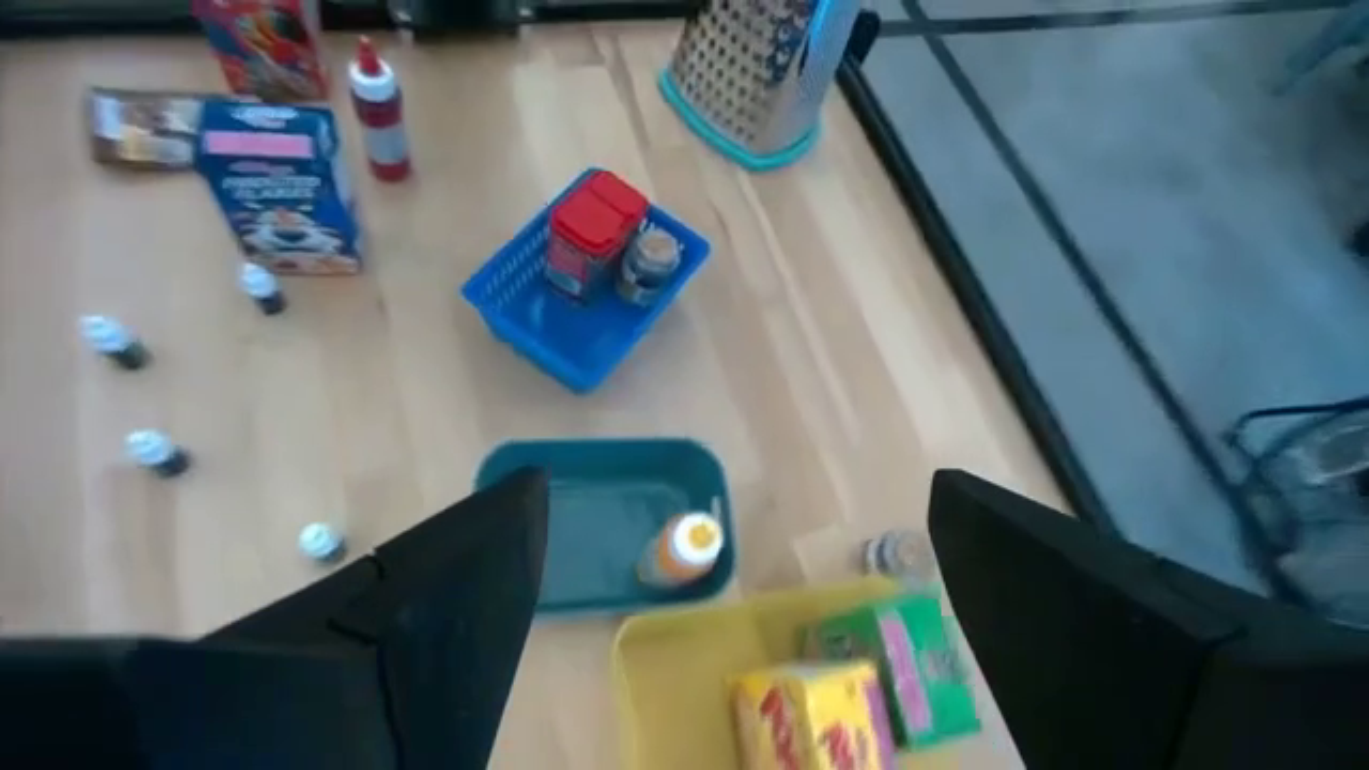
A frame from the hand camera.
More than 10 cm wide: is that true of the red box at 602,210?
No.
How long is the red box at 602,210 from one end to the other? A rough figure will do.
Around 9 cm.
Distance of the teal bin at 629,482 from the lens? A rough figure will do.
Around 49 cm.
